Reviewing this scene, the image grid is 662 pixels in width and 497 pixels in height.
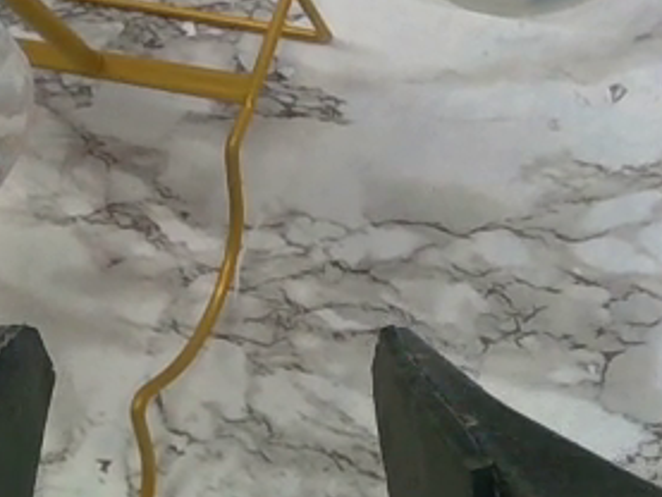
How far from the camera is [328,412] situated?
35.0 centimetres

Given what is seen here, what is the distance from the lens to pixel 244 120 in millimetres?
345

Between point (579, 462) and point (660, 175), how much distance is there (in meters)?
0.276

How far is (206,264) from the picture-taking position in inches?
15.01

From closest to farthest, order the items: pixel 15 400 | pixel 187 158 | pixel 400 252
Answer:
pixel 15 400 → pixel 400 252 → pixel 187 158

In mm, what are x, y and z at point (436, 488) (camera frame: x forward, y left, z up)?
(102, -11, -25)

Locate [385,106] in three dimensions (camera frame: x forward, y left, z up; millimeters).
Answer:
(383, -22, 58)

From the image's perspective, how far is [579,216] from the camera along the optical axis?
35.0 centimetres

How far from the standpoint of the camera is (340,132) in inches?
15.12

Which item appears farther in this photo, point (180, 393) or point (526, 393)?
point (180, 393)

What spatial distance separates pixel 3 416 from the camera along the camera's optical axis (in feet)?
0.389

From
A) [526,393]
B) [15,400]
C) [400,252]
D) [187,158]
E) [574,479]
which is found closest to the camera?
[574,479]

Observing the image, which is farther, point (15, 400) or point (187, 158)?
point (187, 158)

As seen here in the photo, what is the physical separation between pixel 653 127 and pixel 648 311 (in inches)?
2.72

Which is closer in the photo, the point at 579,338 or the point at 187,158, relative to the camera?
the point at 579,338

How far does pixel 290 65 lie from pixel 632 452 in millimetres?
203

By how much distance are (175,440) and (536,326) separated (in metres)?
0.142

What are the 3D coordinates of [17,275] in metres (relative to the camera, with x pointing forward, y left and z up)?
(0.402, 0.138, -0.012)

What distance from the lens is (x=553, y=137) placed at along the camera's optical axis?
36.1cm

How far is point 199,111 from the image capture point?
1.330 feet

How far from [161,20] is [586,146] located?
197mm

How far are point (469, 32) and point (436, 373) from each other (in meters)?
0.289

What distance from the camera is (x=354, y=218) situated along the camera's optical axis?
1.218 ft
